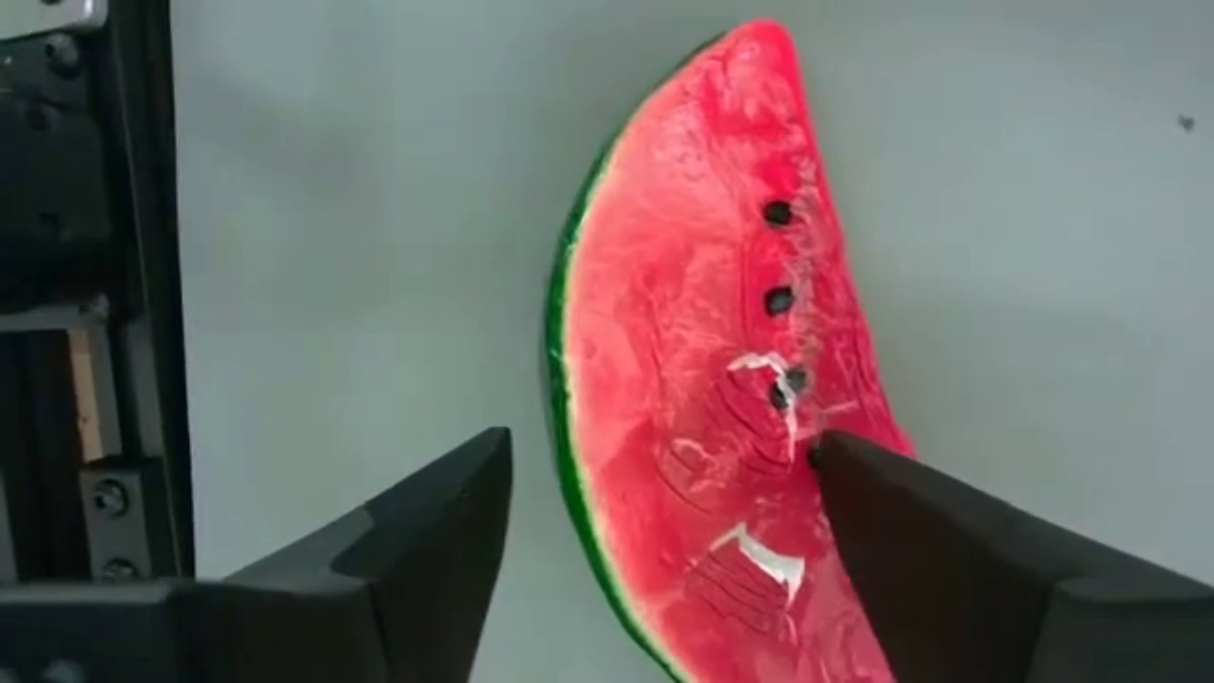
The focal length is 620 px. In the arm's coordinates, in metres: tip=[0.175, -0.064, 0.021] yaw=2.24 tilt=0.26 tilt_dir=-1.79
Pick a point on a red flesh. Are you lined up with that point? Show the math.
Red flesh: at (731, 456)
Spot straight below the gripper: (669, 454)
Error right in the picture ~ 0.010 m
Error up in the picture ~ 0.003 m
Picture right, in the arm's axes = (cos(yaw), sin(yaw)) = (cos(2.24), sin(2.24)) = (-0.620, 0.784)
Picture up, in the arm's axes = (-sin(yaw), cos(yaw)) = (-0.784, -0.620)
Move = error right * picture right + error up * picture up = 0.010 * (-0.620, 0.784) + 0.003 * (-0.784, -0.620) = (-0.009, 0.006) m
New position = tip + move = (0.175, -0.064) + (-0.009, 0.006) = (0.166, -0.058) m
Distance to move = sqrt((-0.009)**2 + 0.006**2) = 0.011 m
Lined up (within 0.02 m)? 0.011 < 0.02, so yes
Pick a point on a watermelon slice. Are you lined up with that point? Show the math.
Watermelon slice: at (702, 361)
Spot straight below the gripper: (669, 454)
Error right in the picture ~ 0.006 m
Error up in the picture ~ 0.018 m
Picture right, in the arm's axes = (cos(yaw), sin(yaw)) = (cos(2.24), sin(2.24)) = (-0.620, 0.784)
Picture up, in the arm's axes = (-sin(yaw), cos(yaw)) = (-0.784, -0.620)
Move = error right * picture right + error up * picture up = 0.006 * (-0.620, 0.784) + 0.018 * (-0.784, -0.620) = (-0.018, -0.006) m
New position = tip + move = (0.175, -0.064) + (-0.018, -0.006) = (0.157, -0.070) m
Distance to move = sqrt((-0.018)**2 + (-0.006)**2) = 0.019 m
Lined up (within 0.02 m)? 0.019 < 0.02, so yes
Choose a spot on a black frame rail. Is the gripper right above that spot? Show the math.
Black frame rail: at (86, 285)
Spot straight below the gripper: (669, 454)
Error right in the picture ~ -0.139 m
Error up in the picture ~ 0.029 m
Picture right, in the arm's axes = (cos(yaw), sin(yaw)) = (cos(2.24), sin(2.24)) = (-0.620, 0.784)
Picture up, in the arm's axes = (-sin(yaw), cos(yaw)) = (-0.784, -0.620)
Move = error right * picture right + error up * picture up = -0.139 * (-0.620, 0.784) + 0.029 * (-0.784, -0.620) = (0.063, -0.127) m
New position = tip + move = (0.175, -0.064) + (0.063, -0.127) = (0.238, -0.191) m
Distance to move = sqrt(0.063**2 + (-0.127)**2) = 0.142 m
Lined up (within 0.02 m)? 0.142 >= 0.02, so no
